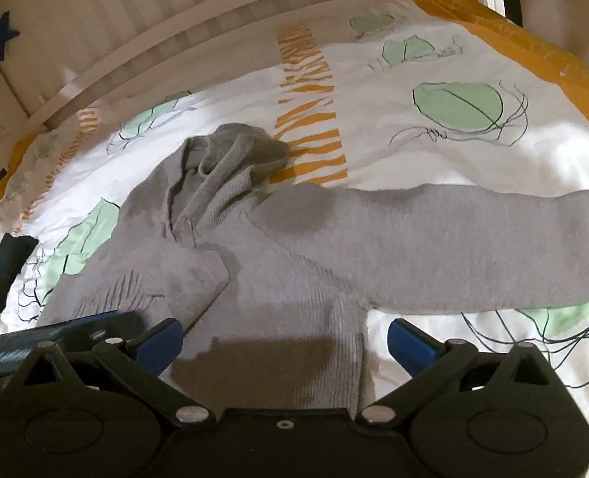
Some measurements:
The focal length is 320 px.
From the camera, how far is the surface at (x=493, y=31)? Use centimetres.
43.1 cm.
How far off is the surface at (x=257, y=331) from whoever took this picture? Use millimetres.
229 mm.
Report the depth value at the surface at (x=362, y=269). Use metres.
0.231 m.
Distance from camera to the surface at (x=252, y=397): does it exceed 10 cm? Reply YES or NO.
YES.
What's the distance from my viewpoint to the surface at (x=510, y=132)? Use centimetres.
28.1 cm.
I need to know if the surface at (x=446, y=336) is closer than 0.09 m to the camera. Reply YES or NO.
NO.
